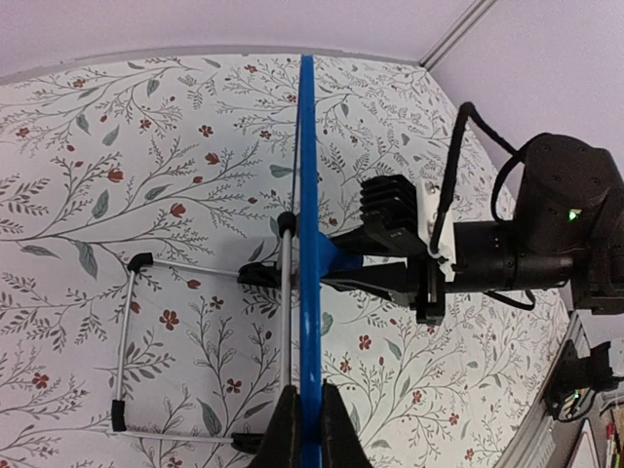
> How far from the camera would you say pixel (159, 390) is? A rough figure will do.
23 centimetres
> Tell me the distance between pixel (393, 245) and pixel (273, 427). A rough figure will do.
13 centimetres
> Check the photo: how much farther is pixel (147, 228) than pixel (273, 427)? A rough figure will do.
21 centimetres
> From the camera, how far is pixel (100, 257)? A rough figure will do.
25 centimetres
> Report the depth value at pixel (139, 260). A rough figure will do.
26 centimetres
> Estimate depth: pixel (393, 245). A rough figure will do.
18 centimetres
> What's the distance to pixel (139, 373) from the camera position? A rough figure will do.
23 centimetres
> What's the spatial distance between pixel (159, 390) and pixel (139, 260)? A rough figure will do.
11 centimetres
